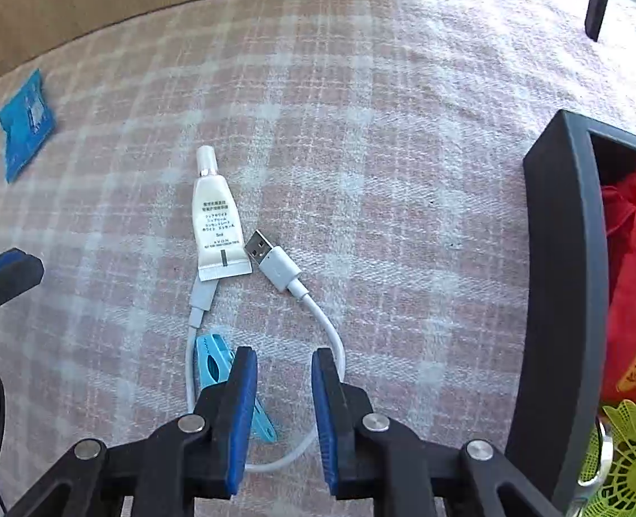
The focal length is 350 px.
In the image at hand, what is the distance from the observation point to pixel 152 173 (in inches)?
7.93

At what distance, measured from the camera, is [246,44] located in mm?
214

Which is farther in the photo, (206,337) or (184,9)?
(184,9)

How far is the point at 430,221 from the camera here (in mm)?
173

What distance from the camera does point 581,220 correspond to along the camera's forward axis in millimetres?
121

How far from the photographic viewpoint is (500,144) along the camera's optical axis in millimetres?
178

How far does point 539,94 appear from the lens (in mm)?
181

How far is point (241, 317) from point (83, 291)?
11.6 centimetres

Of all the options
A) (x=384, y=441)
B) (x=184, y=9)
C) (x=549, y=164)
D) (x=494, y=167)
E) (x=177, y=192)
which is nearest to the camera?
(x=384, y=441)

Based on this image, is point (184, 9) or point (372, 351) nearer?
point (372, 351)

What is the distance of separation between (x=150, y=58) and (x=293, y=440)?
29.3cm

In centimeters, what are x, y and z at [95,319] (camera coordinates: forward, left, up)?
(18.6, 14.1, -3.9)

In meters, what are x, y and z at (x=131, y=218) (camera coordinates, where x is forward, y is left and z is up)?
(0.197, 0.118, 0.026)

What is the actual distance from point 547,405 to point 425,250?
9.9 cm

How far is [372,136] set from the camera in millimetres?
187

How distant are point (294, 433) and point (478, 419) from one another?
0.310ft

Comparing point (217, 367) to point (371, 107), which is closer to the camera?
point (217, 367)

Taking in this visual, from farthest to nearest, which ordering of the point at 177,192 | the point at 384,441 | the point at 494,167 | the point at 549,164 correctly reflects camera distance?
the point at 177,192, the point at 494,167, the point at 549,164, the point at 384,441

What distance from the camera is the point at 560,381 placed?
11.8cm

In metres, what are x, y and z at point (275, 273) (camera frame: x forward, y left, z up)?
(0.172, 0.021, -0.007)

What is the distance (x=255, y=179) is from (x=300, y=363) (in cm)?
10.2

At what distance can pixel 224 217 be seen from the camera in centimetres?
17.8

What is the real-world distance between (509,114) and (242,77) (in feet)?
0.575
